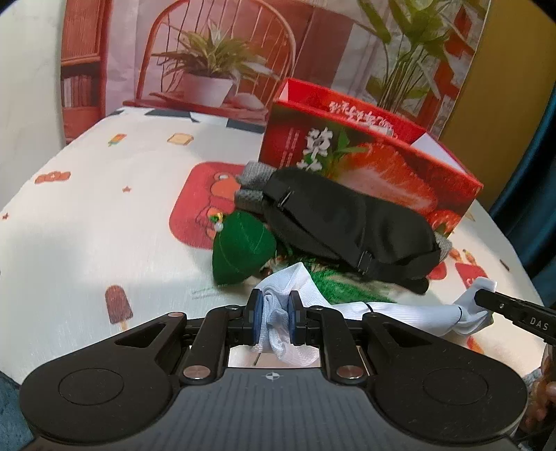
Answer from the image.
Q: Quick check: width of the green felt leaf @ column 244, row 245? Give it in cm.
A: 6.0
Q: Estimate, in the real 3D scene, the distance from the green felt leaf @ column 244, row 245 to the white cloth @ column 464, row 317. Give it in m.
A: 0.216
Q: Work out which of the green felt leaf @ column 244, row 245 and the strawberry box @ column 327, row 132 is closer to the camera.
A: green felt leaf
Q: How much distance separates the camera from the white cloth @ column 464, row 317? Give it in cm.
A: 19.0
